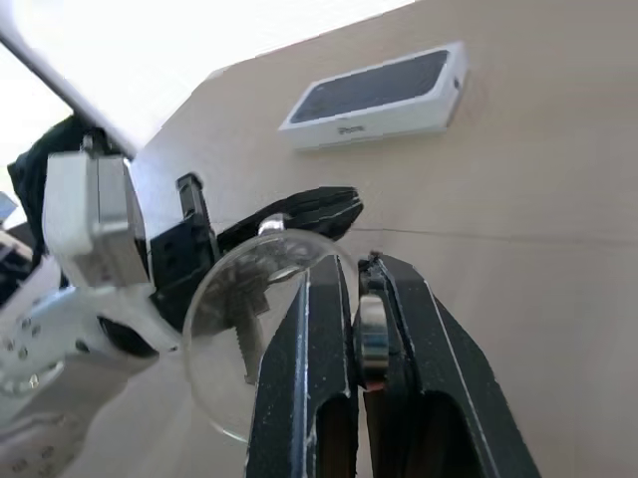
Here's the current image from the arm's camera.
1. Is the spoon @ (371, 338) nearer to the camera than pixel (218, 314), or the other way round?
the spoon @ (371, 338)
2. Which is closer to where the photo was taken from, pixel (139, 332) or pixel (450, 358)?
pixel (450, 358)
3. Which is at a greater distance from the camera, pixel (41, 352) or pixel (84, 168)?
pixel (41, 352)
